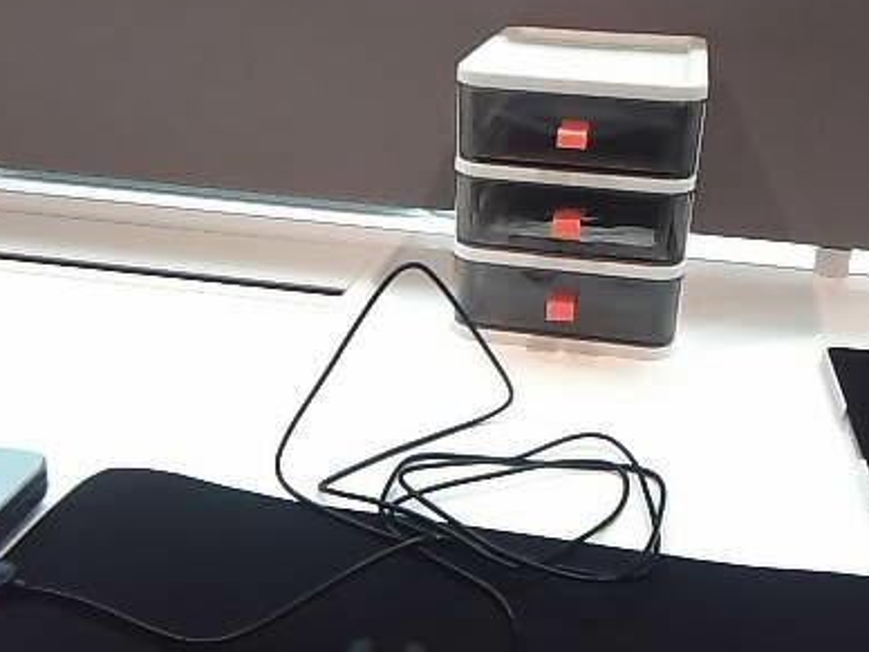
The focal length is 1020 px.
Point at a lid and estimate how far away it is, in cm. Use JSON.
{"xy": [525, 59], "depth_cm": 56.0}
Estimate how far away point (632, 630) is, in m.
0.355
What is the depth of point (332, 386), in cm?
52.9
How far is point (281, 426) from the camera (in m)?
0.492
